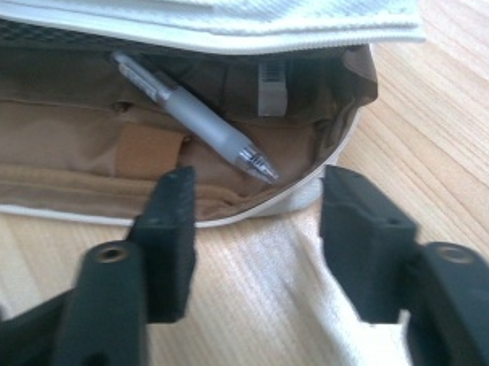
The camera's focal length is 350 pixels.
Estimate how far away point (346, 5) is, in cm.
8.0
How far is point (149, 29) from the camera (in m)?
0.090
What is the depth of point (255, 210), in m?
0.127
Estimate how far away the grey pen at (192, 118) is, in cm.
13.3
